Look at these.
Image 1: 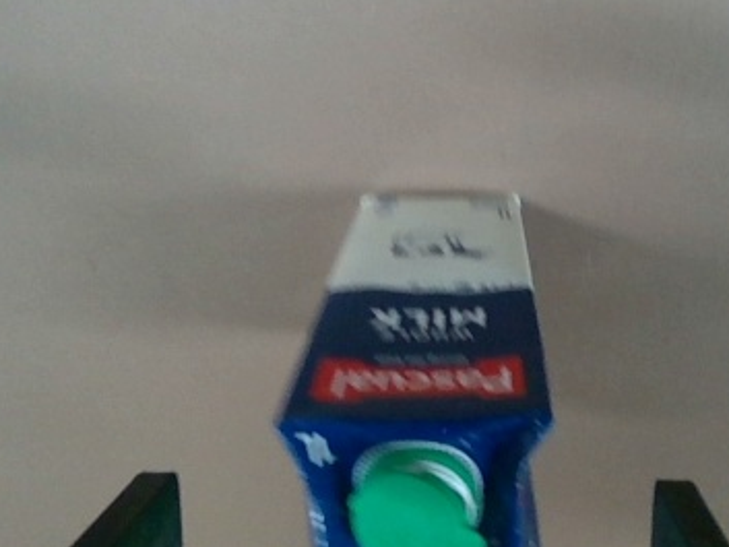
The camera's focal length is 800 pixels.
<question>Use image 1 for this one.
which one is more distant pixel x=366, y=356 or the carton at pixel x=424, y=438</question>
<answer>Pixel x=366, y=356.</answer>
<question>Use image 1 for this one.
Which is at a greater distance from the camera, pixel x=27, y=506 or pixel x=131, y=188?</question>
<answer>Pixel x=27, y=506.</answer>
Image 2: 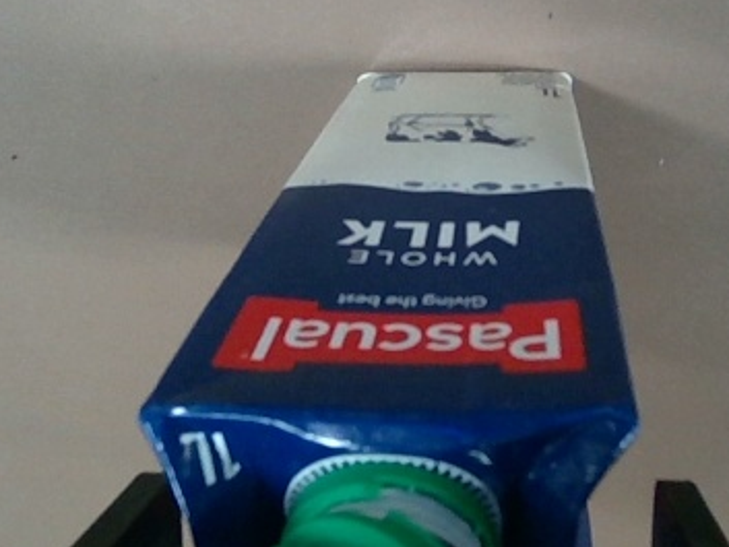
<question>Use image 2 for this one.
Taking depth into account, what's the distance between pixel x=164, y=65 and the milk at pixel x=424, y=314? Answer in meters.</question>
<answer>~0.193m.</answer>
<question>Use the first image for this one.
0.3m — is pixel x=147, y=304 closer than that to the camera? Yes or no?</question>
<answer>No.</answer>
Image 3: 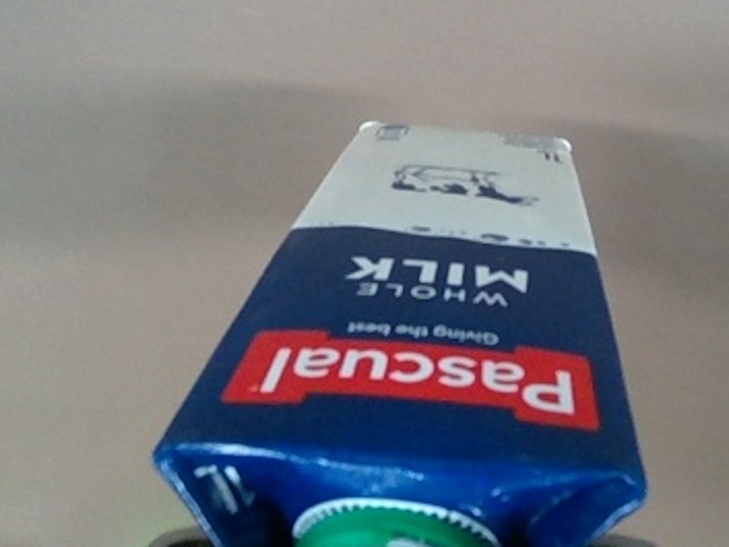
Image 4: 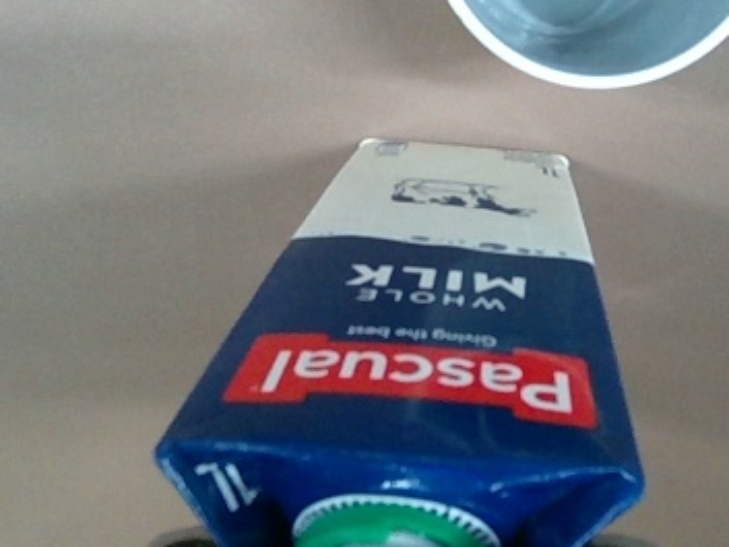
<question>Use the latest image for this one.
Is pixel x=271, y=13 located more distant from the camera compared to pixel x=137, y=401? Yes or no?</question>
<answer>No.</answer>
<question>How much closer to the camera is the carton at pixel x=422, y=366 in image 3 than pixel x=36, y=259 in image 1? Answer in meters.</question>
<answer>0.283m.</answer>
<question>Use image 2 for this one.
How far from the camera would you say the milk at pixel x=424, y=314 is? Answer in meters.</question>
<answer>~0.135m.</answer>
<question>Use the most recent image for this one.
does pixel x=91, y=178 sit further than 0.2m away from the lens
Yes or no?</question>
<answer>Yes.</answer>
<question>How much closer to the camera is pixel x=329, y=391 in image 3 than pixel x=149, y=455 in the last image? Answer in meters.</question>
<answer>0.226m.</answer>
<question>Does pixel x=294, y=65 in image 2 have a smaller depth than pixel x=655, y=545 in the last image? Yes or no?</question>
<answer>Yes.</answer>
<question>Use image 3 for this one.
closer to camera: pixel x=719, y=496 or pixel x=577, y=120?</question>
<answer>Pixel x=577, y=120.</answer>
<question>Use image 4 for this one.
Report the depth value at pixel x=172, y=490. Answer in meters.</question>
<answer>~0.352m.</answer>
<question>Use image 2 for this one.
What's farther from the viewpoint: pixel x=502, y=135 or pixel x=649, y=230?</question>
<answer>Pixel x=649, y=230.</answer>
